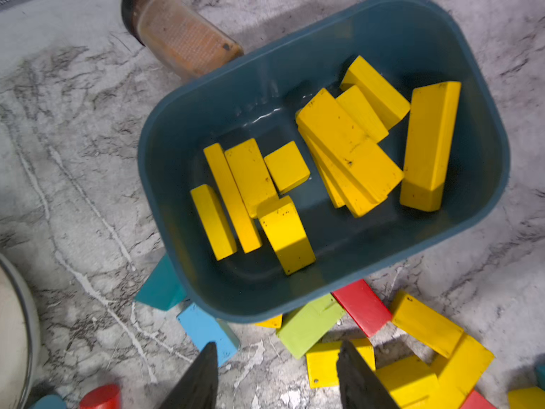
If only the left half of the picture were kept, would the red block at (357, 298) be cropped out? yes
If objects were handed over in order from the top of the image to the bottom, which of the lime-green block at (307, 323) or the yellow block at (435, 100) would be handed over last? the lime-green block
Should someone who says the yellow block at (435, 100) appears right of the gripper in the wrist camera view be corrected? no
